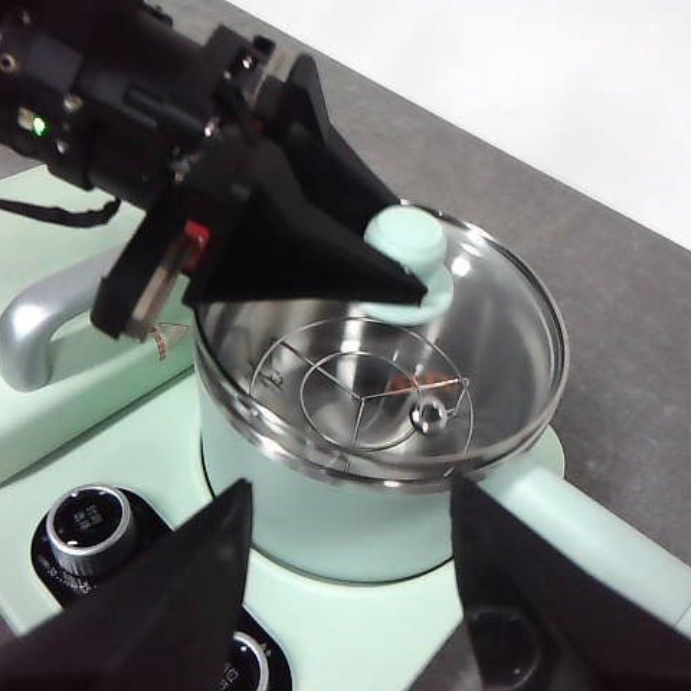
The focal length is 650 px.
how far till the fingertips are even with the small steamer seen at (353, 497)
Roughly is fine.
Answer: Roughly 0.09 m
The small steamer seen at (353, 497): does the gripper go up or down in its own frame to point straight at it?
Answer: Down
